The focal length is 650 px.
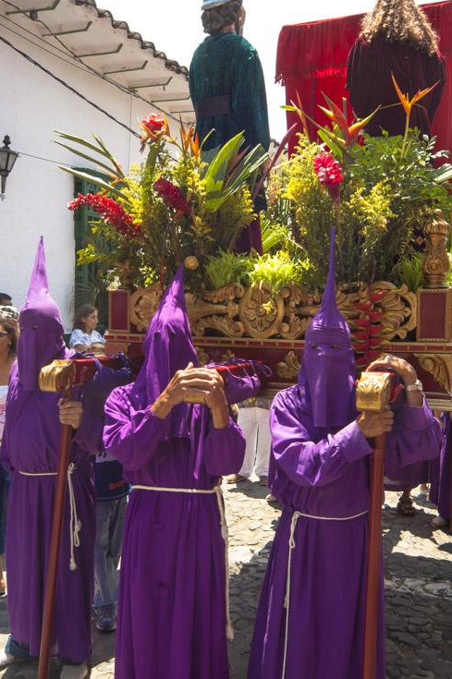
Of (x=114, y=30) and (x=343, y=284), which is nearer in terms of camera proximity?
(x=343, y=284)

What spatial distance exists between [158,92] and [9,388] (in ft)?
25.7

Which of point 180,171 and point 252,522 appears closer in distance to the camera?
point 180,171

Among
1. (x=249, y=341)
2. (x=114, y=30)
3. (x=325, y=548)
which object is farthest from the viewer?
(x=114, y=30)

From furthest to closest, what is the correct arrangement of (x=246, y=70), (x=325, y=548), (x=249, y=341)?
(x=246, y=70)
(x=249, y=341)
(x=325, y=548)

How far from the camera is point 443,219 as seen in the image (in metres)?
3.03

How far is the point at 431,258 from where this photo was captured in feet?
9.34

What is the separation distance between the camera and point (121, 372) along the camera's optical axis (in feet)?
10.8

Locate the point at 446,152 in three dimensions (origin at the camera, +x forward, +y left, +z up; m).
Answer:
(3.25, -1.09, 0.92)

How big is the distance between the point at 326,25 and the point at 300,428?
3.98m

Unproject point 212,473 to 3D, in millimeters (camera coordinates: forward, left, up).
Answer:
(2607, 56, -543)

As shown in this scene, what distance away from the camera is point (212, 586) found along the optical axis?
261 cm

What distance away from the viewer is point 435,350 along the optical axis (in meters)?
2.83

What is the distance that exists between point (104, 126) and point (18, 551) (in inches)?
293

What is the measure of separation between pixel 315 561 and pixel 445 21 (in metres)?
4.22

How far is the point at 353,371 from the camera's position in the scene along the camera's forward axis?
266 cm

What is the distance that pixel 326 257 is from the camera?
2967 mm

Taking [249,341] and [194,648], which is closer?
[194,648]

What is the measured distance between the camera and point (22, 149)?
8.02m

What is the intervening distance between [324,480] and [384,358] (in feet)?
1.73

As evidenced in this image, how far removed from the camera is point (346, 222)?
2889 mm

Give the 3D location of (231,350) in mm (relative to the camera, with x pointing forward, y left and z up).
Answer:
(3237, -28, -56)

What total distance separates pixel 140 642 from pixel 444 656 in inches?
76.5
